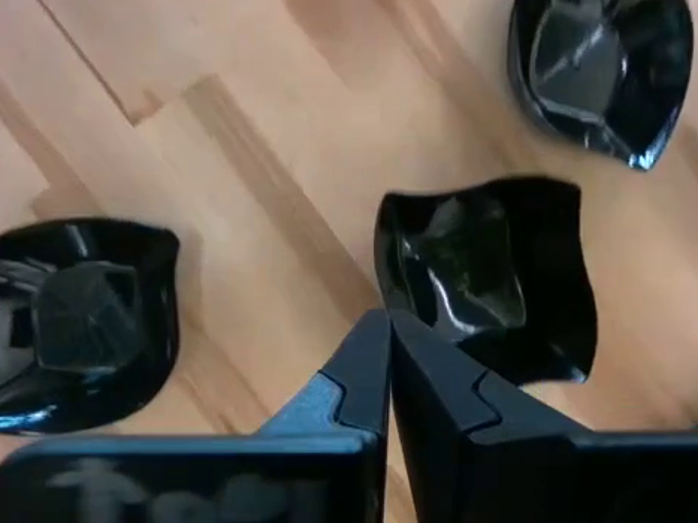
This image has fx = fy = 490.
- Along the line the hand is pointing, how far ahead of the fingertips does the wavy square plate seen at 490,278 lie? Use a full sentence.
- The wavy square plate seen at 490,278 lies ahead of the gripper tips, along the gripper axis, by 11.4 cm.
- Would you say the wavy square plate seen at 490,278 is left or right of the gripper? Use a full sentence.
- Aligning the TCP with the wavy square plate seen at 490,278 requires a shift to the right.
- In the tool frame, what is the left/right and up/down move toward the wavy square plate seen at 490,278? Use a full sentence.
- The sideways and vertical offset from the gripper's axis to the wavy square plate seen at 490,278 is 5.4 cm right and 3.6 cm down.
